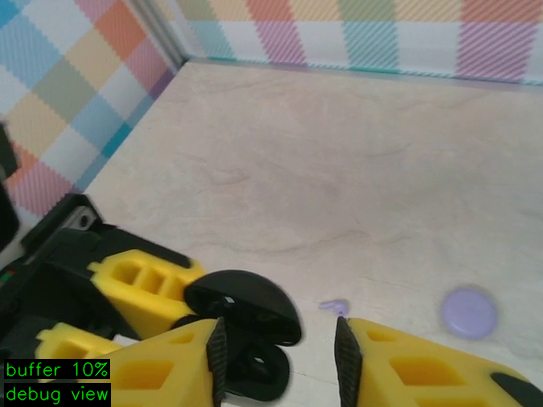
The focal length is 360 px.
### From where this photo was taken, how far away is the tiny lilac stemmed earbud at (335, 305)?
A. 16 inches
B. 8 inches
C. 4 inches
A

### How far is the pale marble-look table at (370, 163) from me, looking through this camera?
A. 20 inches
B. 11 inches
A

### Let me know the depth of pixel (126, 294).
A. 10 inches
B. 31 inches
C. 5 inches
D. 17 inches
C

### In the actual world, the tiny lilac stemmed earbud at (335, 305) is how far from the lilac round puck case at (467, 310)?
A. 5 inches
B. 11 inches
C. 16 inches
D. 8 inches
A

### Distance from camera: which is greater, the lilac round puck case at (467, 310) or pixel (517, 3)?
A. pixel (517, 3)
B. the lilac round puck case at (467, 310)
A

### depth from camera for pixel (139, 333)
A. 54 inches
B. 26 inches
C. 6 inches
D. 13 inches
C

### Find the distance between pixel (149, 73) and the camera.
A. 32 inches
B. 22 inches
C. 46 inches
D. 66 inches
A

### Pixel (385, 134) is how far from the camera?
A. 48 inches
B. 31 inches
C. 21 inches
C

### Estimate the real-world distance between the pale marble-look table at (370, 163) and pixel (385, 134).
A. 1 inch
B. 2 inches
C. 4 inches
B

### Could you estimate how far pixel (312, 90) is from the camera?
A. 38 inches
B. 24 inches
B

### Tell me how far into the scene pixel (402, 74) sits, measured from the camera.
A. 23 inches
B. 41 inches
A

